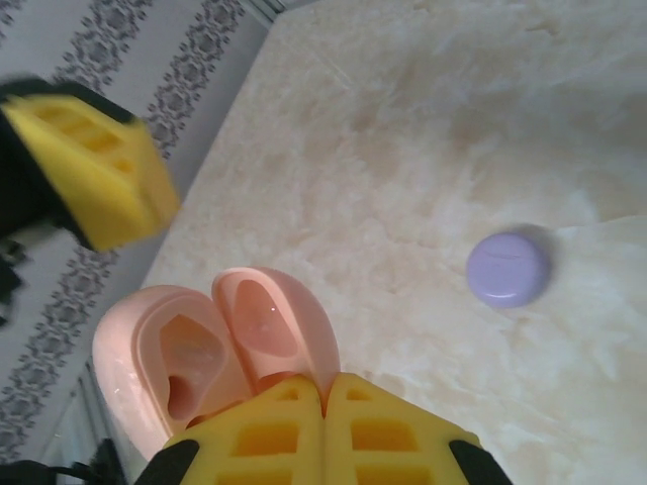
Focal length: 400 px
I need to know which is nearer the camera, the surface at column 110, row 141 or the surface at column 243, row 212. the surface at column 110, row 141
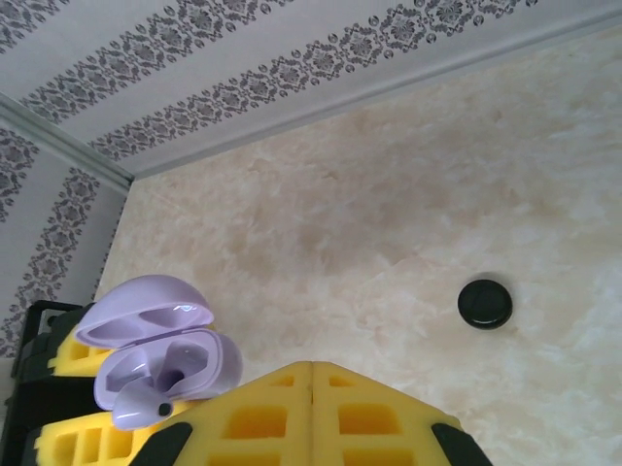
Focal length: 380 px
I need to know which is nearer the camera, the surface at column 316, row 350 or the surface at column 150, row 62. the surface at column 316, row 350
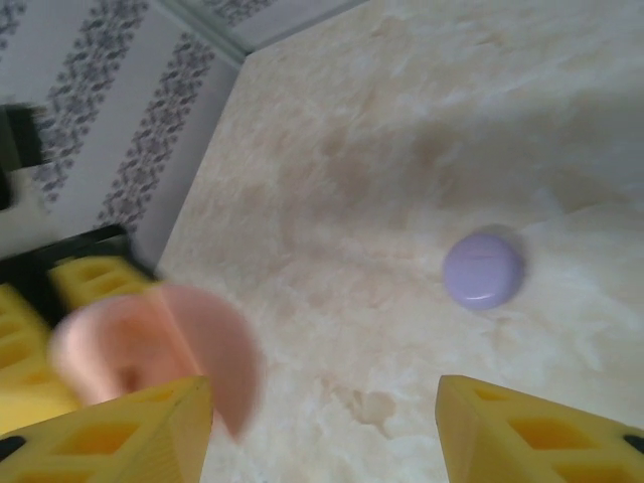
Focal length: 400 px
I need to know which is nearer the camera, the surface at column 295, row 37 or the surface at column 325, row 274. the surface at column 325, row 274
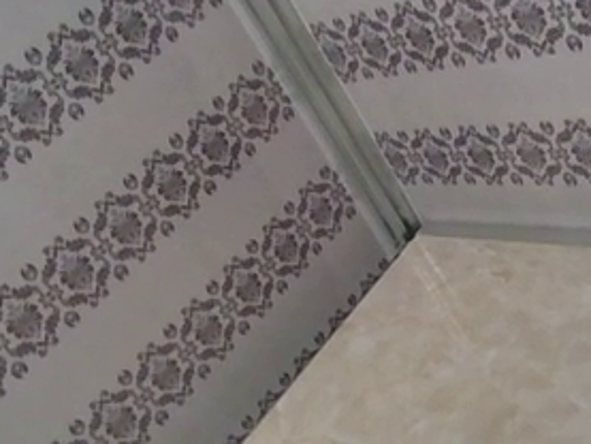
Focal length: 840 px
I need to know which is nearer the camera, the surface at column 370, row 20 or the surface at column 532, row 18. the surface at column 532, row 18
